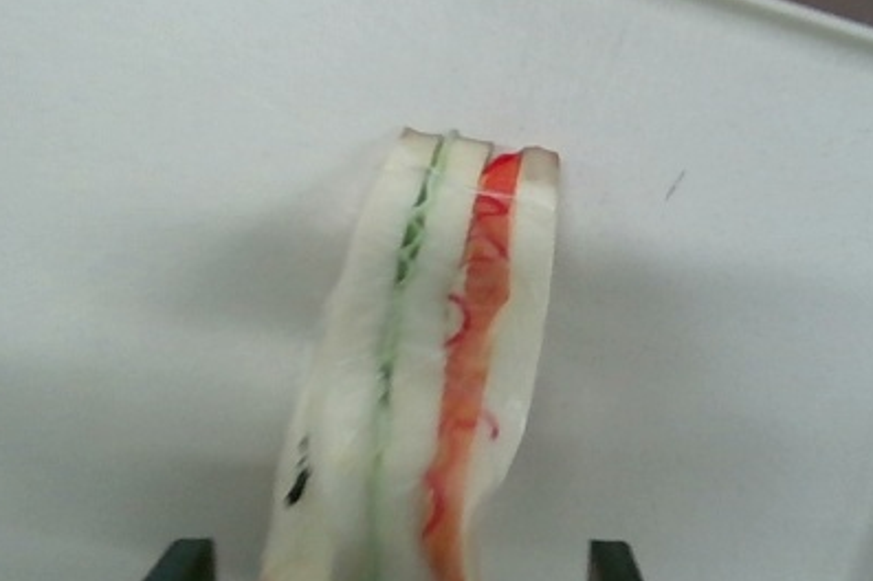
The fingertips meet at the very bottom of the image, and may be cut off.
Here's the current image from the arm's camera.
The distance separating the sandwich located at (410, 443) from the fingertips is 3.0 centimetres.
